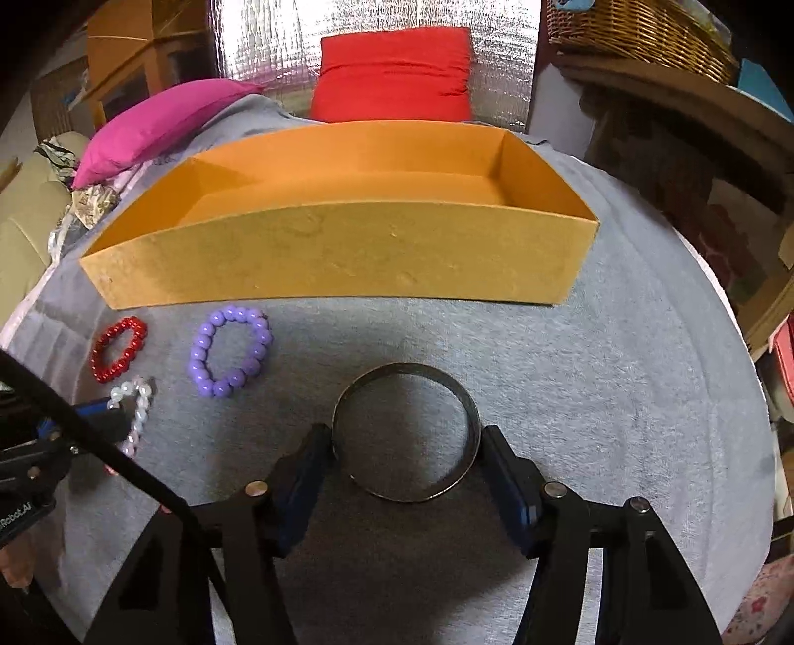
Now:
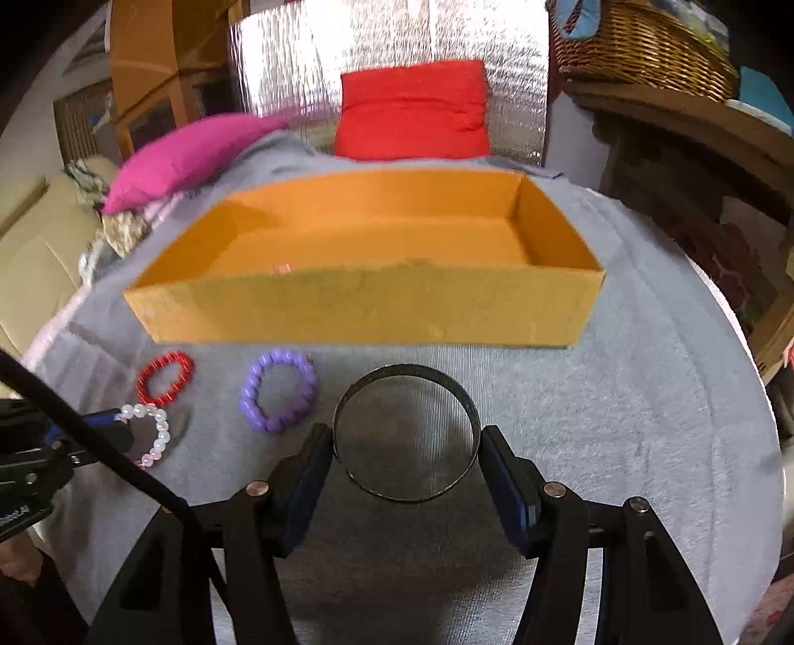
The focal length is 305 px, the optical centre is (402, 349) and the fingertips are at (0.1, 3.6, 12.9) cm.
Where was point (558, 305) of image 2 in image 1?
[545, 255]
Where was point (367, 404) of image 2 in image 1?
[329, 364]
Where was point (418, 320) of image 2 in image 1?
[385, 269]
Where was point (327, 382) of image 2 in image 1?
[282, 341]
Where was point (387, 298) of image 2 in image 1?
[350, 244]
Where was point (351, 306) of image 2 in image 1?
[310, 253]
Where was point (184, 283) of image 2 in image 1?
[138, 240]
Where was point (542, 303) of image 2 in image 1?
[527, 253]
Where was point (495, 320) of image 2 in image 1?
[473, 270]
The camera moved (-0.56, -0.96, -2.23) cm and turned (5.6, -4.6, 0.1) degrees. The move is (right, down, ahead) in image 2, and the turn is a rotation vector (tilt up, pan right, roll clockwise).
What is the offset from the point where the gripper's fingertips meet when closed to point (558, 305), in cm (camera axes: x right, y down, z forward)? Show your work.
Match in image 1: (545, 255)
Lens distortion: too large to triangulate
Depth ≈ 16.1 cm
Right of the camera ≈ 9.1 cm
Down from the camera ≈ -2.6 cm
From the fingertips = (right, down, depth) - fingertips = (9.1, -2.6, 16.1) - (0.1, 3.6, 12.9) = (9.0, -6.2, 3.2) cm
Would the fingertips close on that exact spot? no
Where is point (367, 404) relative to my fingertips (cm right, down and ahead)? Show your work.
Match in image 1: (329, 364)
Lens distortion: too large to triangulate
Depth ≈ 16.9 cm
Right of the camera = (x - centre x) * depth / focal length = (367 - 402) * 16.9 / 305 = -1.9 cm
Down from the camera = (y - centre y) * depth / focal length = (404 - 349) * 16.9 / 305 = 3.0 cm
From the fingertips = (right, down, depth) - fingertips = (-1.9, 3.0, 16.9) - (0.1, 3.6, 12.9) = (-2.0, -0.6, 4.0) cm
Would the fingertips close on that exact spot? no
